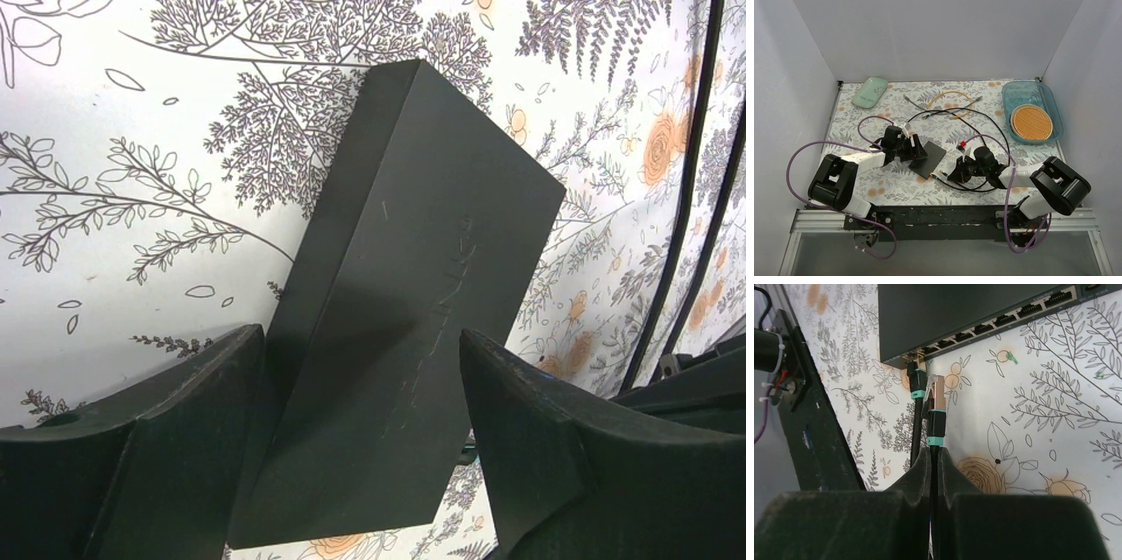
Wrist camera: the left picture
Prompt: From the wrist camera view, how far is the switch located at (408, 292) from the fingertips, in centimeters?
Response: Measured from the fingertips, the switch located at (408, 292) is 2.2 cm away.

